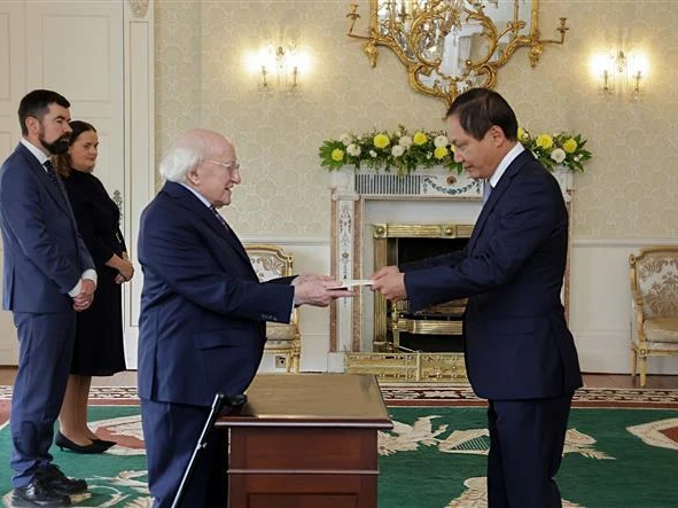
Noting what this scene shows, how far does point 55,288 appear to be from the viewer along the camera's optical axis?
4431mm

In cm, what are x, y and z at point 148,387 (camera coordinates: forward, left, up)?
(311, 59, -41)

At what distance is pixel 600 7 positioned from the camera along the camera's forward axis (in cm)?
813

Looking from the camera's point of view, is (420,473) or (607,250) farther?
(607,250)

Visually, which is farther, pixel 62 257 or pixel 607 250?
pixel 607 250

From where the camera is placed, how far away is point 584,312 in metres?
8.27

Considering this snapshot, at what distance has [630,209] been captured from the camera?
324 inches

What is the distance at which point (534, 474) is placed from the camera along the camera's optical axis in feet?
10.3

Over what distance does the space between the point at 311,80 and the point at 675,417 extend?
3838 millimetres

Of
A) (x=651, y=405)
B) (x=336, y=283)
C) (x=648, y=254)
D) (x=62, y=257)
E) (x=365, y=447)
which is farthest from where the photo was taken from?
(x=648, y=254)

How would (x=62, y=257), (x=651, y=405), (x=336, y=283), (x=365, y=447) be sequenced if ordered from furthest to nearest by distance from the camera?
(x=651, y=405), (x=62, y=257), (x=336, y=283), (x=365, y=447)

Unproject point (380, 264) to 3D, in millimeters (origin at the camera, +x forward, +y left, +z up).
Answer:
(8329, -344, -86)

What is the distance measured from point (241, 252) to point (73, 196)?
90.9 inches

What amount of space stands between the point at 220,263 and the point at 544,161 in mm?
5223

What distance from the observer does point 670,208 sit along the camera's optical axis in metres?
8.23

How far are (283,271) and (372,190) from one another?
0.97 m

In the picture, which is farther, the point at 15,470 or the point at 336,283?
the point at 15,470

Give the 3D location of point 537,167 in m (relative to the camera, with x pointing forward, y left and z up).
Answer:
(3.21, -0.64, 0.28)

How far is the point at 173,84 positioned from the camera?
8.32m

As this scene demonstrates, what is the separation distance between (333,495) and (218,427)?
0.36 m

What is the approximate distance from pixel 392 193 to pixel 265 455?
18.2 ft

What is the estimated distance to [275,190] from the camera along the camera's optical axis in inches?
324

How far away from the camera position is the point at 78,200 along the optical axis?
531 centimetres
